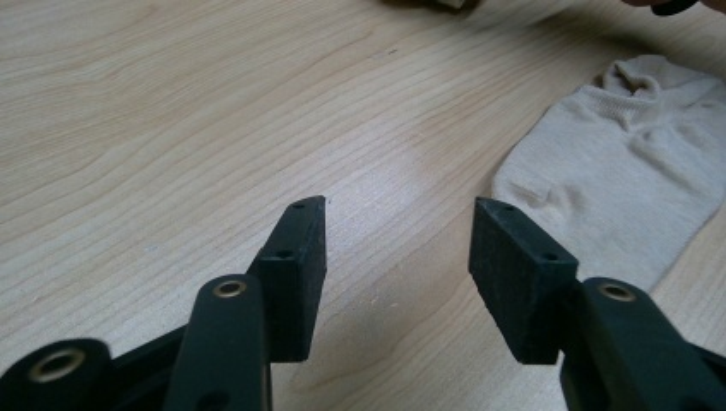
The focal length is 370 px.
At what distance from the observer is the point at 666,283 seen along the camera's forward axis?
0.147 m

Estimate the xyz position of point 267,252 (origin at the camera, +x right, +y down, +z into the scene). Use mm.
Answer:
(-19, 9, 75)

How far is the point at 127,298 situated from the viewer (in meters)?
0.130

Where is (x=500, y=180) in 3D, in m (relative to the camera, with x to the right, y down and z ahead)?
(0.062, -0.011, 0.167)

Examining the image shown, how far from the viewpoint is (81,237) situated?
14.1 centimetres

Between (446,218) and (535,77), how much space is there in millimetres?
113

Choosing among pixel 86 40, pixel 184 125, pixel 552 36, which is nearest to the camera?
pixel 184 125

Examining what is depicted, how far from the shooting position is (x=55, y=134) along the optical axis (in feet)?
0.544

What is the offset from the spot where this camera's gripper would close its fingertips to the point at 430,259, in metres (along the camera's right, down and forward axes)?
(0.017, 0.014, 0.033)

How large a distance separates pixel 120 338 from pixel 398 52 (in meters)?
0.190

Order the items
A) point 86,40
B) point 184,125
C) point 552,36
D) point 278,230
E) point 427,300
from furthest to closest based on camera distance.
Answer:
point 552,36 > point 86,40 > point 184,125 > point 427,300 > point 278,230

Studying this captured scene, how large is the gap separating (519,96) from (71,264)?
21.8 cm

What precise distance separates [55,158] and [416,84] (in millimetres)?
173

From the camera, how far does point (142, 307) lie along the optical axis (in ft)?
0.424

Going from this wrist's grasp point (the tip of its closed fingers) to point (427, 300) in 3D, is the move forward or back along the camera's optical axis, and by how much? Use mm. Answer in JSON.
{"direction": "forward", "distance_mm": 24}

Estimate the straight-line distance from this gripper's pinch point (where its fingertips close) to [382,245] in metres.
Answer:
0.036

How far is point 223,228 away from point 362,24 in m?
0.153

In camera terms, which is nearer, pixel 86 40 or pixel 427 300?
pixel 427 300

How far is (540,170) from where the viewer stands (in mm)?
173

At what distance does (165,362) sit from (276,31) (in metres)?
0.200

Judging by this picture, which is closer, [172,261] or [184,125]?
[172,261]

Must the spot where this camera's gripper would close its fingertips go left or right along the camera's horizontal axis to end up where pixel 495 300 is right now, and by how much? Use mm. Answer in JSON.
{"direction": "right", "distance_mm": 22}

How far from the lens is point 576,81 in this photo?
8.34 inches

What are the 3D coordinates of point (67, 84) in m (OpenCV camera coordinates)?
(-0.146, -0.060, 0.182)

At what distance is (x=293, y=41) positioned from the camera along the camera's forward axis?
0.698ft

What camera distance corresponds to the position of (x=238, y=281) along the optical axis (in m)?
0.071

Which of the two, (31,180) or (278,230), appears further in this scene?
(31,180)
